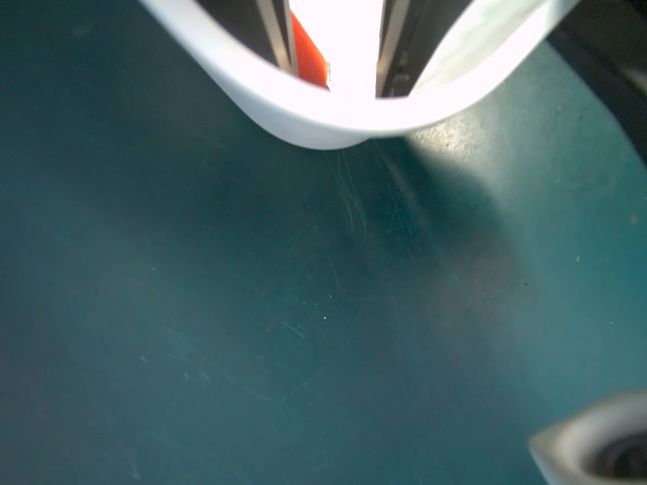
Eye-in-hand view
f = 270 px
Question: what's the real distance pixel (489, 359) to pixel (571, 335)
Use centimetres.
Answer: The distance is about 6.0 centimeters.

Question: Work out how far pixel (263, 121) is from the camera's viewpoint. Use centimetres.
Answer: That's 11.0 centimeters.

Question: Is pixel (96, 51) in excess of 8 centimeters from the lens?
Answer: Yep.

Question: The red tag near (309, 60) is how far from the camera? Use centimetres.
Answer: It's roughly 9.9 centimeters from the lens.

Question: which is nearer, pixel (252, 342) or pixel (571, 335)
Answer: That's pixel (252, 342).

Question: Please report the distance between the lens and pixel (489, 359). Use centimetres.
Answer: 14.7 centimeters from the camera.

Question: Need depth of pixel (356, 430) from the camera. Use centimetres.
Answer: Roughly 13.8 centimeters from the viewpoint.

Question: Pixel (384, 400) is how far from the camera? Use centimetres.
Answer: 13.9 centimeters from the camera.

